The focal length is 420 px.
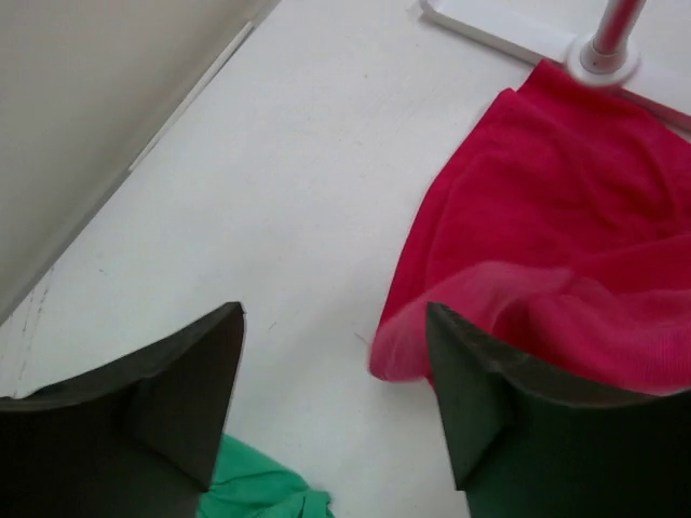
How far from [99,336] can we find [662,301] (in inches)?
21.10

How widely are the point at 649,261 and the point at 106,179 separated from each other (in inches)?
22.48

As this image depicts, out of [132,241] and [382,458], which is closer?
[382,458]

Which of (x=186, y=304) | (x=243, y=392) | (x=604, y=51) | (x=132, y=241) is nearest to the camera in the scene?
(x=604, y=51)

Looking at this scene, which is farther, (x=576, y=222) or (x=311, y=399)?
(x=311, y=399)

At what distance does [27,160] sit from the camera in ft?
1.425

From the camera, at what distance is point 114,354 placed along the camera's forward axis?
461mm

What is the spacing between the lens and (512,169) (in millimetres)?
374

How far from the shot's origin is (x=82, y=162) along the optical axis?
1.577 ft

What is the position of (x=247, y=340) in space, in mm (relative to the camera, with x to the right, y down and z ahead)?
(-101, 75, 422)

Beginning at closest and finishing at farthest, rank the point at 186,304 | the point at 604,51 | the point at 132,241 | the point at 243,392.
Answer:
the point at 604,51 → the point at 243,392 → the point at 186,304 → the point at 132,241

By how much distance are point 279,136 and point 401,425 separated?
321 mm

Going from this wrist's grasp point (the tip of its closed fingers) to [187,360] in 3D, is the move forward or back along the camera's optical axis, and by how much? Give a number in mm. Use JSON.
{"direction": "back", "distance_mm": 51}

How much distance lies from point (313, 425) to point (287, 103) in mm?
341

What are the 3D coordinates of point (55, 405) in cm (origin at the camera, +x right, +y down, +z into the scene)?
(-4.3, 2.1, 6.2)

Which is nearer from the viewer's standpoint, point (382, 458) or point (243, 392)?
point (382, 458)

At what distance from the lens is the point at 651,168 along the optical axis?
343 millimetres

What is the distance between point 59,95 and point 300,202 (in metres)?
0.262

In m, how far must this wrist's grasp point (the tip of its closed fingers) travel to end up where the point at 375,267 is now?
0.255

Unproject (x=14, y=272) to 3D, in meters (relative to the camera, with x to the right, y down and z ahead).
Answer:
(-0.403, 0.009, 0.504)

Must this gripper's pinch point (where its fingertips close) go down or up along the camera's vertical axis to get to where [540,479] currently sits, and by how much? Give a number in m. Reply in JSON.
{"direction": "down", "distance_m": 0.017}

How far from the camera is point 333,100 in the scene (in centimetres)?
45.5

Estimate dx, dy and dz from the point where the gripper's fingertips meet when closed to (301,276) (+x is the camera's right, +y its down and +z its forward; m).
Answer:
(-0.041, -0.005, 0.271)

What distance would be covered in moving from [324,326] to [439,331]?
0.288 metres

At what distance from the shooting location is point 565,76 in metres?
0.371

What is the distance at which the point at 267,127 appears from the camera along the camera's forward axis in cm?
47.0

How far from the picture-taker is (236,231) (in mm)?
452
